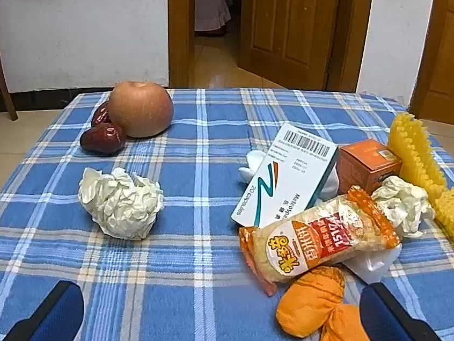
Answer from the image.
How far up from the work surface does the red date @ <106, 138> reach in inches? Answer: 1.1
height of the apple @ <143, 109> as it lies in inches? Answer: 2.4
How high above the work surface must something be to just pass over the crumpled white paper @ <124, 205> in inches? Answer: 2.2
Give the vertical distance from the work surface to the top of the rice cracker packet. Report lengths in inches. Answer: 2.0
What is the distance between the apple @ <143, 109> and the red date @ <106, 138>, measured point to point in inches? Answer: 2.0
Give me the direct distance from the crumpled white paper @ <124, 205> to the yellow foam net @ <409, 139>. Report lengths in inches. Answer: 9.0
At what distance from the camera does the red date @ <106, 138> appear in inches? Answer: 13.1
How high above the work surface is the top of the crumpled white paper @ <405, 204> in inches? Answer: 2.3
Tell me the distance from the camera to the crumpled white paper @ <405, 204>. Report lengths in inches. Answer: 8.4
